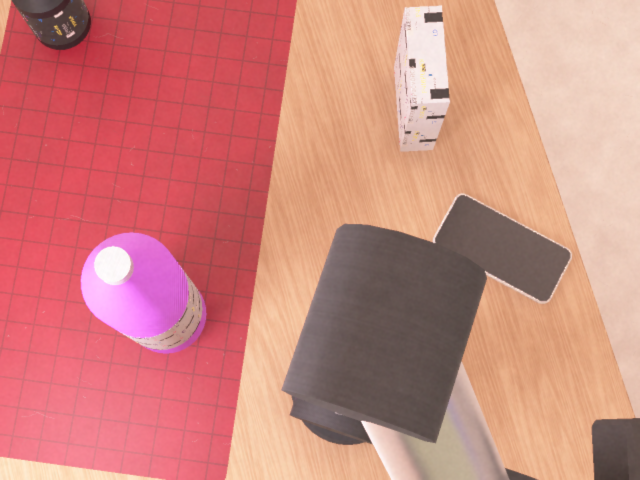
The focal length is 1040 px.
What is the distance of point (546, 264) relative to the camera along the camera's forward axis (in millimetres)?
1174

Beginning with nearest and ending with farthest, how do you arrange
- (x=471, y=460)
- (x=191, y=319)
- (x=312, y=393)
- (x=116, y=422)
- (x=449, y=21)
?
(x=312, y=393) → (x=471, y=460) → (x=191, y=319) → (x=116, y=422) → (x=449, y=21)

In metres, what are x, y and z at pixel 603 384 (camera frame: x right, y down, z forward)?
(0.314, 0.160, 1.155)

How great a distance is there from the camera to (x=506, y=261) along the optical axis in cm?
117.5

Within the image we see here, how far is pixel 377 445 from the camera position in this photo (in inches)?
25.61

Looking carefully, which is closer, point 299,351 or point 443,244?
point 299,351

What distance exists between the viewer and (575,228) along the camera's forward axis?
190.3 centimetres

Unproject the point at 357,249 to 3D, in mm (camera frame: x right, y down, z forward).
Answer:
(21, 5, 590)

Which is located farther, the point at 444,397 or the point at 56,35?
the point at 56,35

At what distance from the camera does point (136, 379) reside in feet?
3.797

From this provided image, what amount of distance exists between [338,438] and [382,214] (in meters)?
0.261

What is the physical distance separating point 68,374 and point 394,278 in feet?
2.223

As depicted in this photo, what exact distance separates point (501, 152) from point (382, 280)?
2.195 ft

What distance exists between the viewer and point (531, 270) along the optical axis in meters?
1.173

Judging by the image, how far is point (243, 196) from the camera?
47.24 inches

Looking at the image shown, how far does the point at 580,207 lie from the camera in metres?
1.911

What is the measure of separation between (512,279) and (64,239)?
1.677 ft
